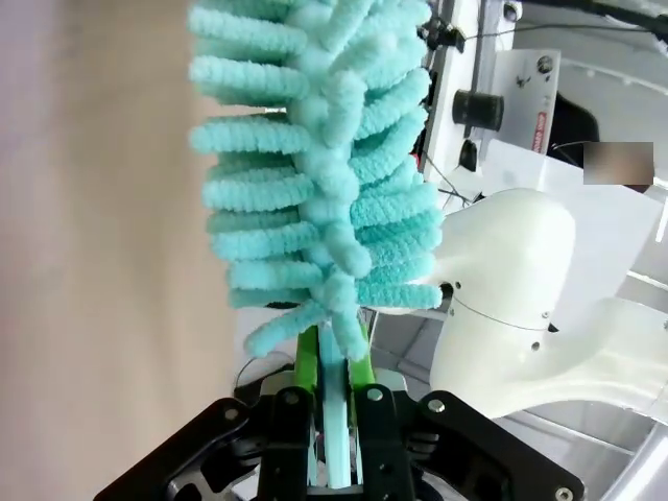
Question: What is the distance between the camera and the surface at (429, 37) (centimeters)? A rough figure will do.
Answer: 67 centimeters

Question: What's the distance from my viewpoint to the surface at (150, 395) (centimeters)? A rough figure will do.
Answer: 28 centimeters

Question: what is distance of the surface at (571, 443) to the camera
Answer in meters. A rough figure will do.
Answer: 2.41 meters

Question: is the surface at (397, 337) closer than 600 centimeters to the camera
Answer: Yes

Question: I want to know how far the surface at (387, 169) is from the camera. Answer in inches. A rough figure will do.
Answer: 4 inches

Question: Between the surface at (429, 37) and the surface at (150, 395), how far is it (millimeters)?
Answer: 765 millimeters

